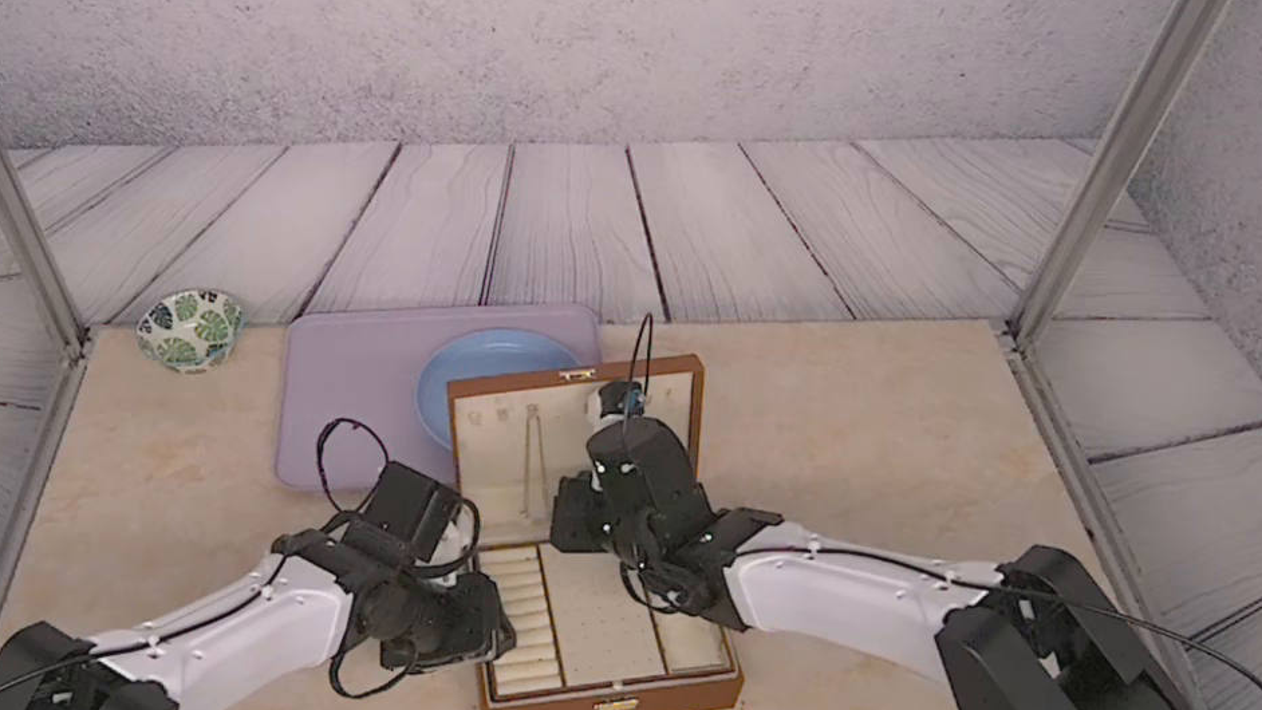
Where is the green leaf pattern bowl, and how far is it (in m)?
(196, 328), 1.219 m
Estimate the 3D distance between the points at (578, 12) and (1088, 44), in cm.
50.7
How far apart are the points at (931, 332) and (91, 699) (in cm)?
107.4
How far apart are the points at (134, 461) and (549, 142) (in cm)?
56.8
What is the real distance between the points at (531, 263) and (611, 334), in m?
0.15
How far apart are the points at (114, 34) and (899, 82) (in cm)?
78.3
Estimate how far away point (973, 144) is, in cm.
107.9
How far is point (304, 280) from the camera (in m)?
1.22
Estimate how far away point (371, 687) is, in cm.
75.6
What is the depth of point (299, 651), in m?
0.64
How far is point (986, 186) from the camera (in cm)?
112.1
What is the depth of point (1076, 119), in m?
1.06
